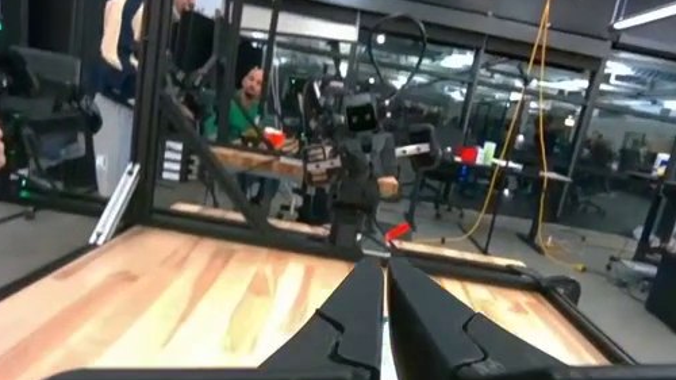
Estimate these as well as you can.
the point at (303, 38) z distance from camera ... 4.62 m
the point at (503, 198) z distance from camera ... 4.87 m
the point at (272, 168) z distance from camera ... 1.71 m
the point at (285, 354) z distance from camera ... 0.06 m
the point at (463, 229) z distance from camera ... 4.51 m
